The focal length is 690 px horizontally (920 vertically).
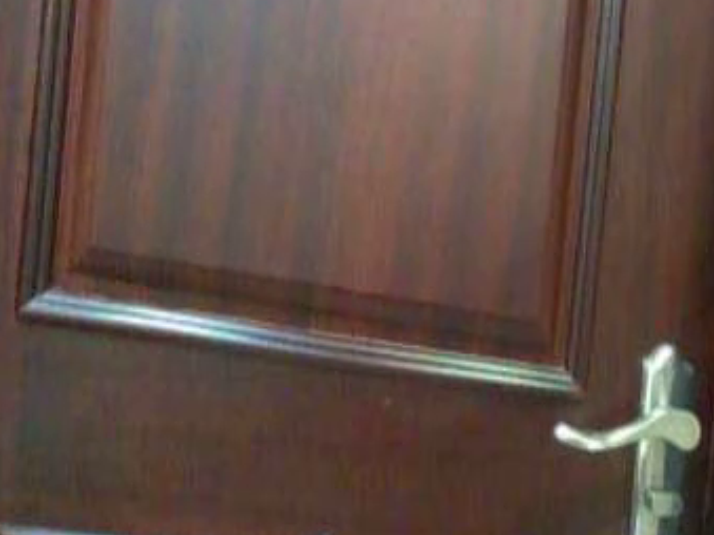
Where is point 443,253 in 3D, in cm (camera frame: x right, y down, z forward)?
(7.2, -0.8, 56.2)

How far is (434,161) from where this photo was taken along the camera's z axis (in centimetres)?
56.2

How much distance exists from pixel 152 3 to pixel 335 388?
262 mm

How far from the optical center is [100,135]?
1.873ft

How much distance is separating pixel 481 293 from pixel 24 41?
37.5 cm

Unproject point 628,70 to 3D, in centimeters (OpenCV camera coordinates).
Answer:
(22.5, -12.3, 55.5)

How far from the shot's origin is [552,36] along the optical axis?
0.559m

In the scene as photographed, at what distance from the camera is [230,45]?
0.568m

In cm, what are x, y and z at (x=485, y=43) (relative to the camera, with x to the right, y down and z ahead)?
(10.5, -13.5, 56.1)

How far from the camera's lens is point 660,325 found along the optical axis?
1.807 ft

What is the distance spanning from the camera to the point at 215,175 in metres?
0.569

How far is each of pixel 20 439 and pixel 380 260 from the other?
0.296m

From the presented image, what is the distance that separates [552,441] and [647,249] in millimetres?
144

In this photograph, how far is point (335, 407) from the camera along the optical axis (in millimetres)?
564

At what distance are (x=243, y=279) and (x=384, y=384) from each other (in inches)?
5.03

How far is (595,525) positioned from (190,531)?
0.330m

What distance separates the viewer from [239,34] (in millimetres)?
568

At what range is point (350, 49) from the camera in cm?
56.5
